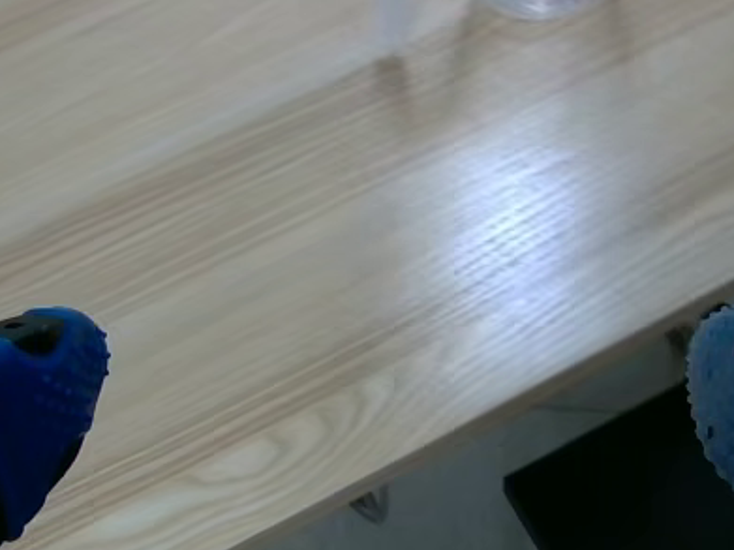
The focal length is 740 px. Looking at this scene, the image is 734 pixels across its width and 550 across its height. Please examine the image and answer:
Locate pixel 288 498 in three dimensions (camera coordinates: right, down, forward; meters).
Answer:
(-0.029, 0.083, 0.270)

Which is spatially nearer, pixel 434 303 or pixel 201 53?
pixel 434 303

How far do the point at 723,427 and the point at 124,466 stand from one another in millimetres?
243

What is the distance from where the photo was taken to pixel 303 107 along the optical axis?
38.5 cm

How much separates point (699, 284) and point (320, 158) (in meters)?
0.179

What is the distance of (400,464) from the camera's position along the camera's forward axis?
27.4 centimetres

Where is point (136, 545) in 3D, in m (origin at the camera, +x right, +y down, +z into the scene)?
(-0.087, 0.102, 0.269)

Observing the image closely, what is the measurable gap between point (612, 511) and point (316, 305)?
274 mm

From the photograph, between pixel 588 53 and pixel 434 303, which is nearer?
pixel 434 303

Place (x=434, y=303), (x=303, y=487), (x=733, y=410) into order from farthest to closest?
(x=434, y=303)
(x=303, y=487)
(x=733, y=410)

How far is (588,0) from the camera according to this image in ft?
1.265

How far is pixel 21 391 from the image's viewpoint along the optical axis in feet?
0.292

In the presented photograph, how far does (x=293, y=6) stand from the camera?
1.422 feet

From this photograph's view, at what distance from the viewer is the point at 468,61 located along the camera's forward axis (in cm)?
38.4

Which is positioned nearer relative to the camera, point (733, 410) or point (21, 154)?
point (733, 410)

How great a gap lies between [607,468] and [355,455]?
27.2cm

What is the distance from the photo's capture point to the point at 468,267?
314 mm

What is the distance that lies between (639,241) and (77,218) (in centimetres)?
26.5

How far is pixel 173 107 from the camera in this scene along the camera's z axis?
403mm

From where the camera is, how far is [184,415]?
297mm

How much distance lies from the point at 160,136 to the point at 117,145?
2.4 cm

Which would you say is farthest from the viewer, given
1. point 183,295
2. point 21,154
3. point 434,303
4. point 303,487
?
point 21,154

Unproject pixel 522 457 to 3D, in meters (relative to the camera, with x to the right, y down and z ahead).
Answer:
(0.213, 0.251, 1.011)
